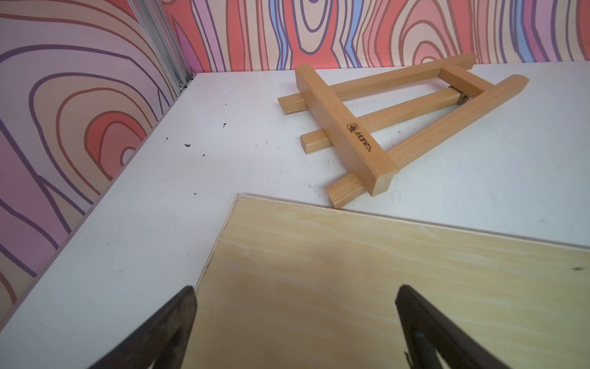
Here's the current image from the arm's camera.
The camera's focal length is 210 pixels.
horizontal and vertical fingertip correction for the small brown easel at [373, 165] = 0.062 meters to the right, then 0.024 meters up.
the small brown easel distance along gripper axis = 0.090 meters.
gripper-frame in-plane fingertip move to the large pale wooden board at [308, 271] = 0.009 meters to the right, then 0.039 meters down.
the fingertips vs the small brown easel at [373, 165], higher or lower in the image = Lower.
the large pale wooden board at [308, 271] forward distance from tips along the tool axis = 0.048 meters.
